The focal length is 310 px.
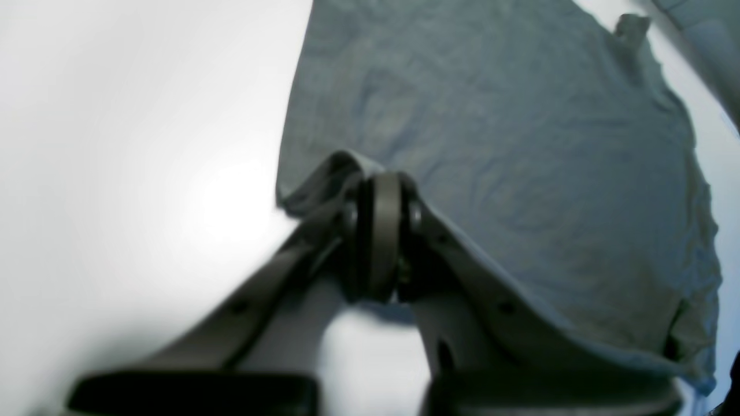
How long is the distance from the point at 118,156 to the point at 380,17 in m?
0.188

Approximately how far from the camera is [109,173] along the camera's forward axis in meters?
0.147

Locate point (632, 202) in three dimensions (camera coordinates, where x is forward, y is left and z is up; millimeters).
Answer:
(377, -310, 11)

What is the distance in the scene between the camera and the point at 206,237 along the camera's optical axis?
0.161m

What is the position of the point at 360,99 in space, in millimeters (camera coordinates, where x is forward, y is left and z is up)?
(206, 10, 74)

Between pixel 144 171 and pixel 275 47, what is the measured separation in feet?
0.344

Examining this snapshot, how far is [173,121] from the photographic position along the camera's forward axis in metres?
0.163

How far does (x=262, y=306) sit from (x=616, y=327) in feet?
1.234

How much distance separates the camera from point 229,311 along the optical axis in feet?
0.205

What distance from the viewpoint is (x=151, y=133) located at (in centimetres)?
15.8

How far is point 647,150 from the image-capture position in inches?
16.83

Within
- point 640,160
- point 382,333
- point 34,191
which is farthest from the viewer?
point 640,160

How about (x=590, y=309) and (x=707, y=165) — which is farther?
(x=707, y=165)

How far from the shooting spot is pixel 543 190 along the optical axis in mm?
287

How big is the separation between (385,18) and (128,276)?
0.226 meters

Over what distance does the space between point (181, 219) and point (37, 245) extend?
55 mm

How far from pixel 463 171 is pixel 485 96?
3.02 inches

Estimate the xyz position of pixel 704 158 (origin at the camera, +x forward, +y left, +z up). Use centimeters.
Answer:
(54.5, -58.1, 9.5)

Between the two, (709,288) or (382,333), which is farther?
(709,288)

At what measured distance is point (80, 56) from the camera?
150 millimetres

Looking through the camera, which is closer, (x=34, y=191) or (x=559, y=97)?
(x=34, y=191)

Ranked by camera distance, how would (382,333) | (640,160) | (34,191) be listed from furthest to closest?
(640,160), (382,333), (34,191)

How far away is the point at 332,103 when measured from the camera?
19.6cm
